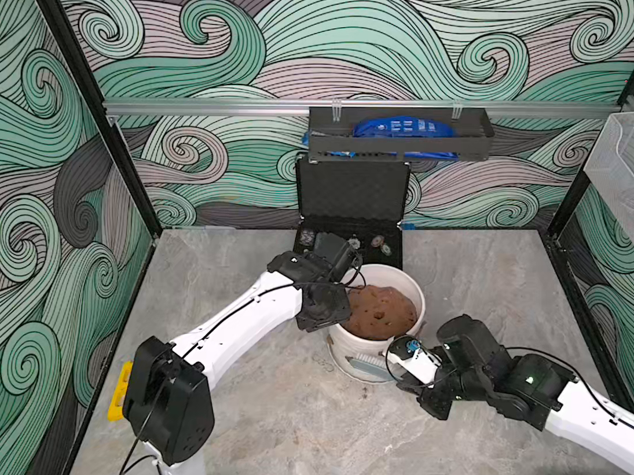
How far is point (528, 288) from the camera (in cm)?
110.3
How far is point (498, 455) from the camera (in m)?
0.836
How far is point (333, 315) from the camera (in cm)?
76.2
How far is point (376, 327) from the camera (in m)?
0.878
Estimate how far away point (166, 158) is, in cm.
109.5
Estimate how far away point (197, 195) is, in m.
1.185
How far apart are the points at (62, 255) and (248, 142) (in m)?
0.488
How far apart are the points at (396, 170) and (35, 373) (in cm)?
88.7
